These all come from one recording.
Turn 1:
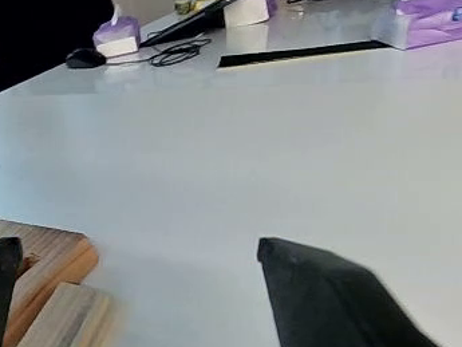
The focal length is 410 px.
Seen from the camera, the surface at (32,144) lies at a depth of 50.8 centimetres.
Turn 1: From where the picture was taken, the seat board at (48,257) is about 24.6 centimetres away.
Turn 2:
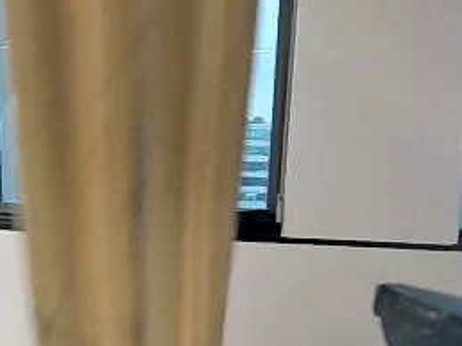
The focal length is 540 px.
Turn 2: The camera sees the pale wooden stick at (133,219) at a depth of 8.6 centimetres.
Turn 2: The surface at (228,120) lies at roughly 8.6 centimetres from the camera.
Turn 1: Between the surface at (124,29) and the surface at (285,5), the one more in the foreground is the surface at (124,29).
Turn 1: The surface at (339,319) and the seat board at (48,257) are 22.5 centimetres apart.
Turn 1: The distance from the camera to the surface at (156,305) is 22.5 centimetres.
